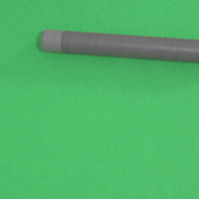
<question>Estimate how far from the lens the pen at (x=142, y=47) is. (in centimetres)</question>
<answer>~16.2 cm</answer>
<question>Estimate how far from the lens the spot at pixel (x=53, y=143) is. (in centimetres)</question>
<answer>~16.5 cm</answer>
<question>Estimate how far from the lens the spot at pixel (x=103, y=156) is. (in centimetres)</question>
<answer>~16.4 cm</answer>
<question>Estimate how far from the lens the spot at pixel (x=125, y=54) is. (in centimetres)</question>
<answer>~16.4 cm</answer>
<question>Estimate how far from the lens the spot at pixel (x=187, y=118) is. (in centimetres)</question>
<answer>~16.8 cm</answer>
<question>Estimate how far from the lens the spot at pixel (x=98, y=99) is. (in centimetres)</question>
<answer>~16.9 cm</answer>
